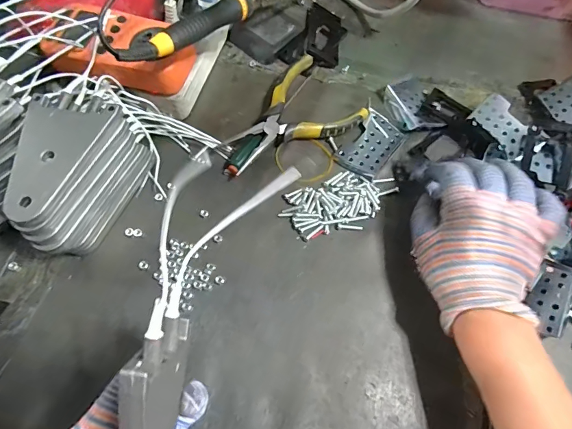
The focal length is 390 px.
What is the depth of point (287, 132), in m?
0.38
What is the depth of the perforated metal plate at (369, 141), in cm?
38.9
